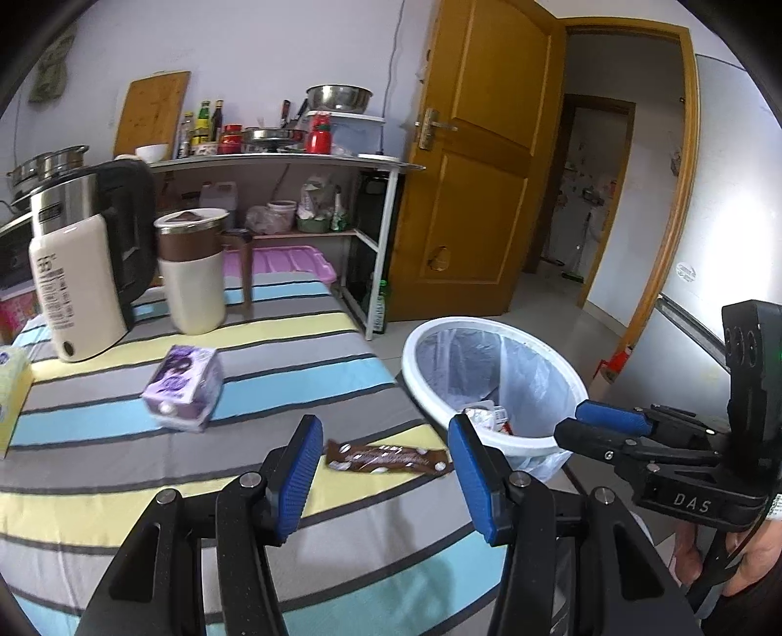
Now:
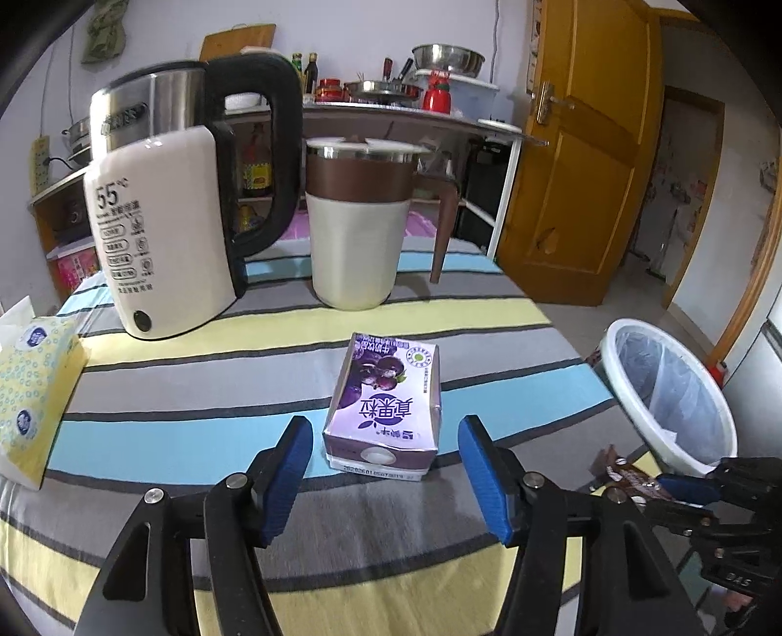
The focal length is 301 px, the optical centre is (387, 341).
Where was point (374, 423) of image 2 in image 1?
[165, 390]
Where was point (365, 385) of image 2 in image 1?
[168, 372]
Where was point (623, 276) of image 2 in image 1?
[535, 283]
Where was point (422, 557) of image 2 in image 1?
[193, 476]
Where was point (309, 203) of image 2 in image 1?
[160, 264]
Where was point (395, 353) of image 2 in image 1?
[190, 355]
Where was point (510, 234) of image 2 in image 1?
[400, 256]
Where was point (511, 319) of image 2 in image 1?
[313, 329]
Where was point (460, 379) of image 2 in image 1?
[250, 373]
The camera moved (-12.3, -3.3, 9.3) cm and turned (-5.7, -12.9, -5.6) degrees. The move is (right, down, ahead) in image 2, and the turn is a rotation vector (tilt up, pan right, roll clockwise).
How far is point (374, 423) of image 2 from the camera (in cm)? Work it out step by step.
In image 1: (165, 390)
Lens distortion: too large to triangulate
Depth ≈ 12.9 cm
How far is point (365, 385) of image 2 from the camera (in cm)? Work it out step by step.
In image 1: (168, 372)
Lens distortion: too large to triangulate
Depth ≈ 14.6 cm
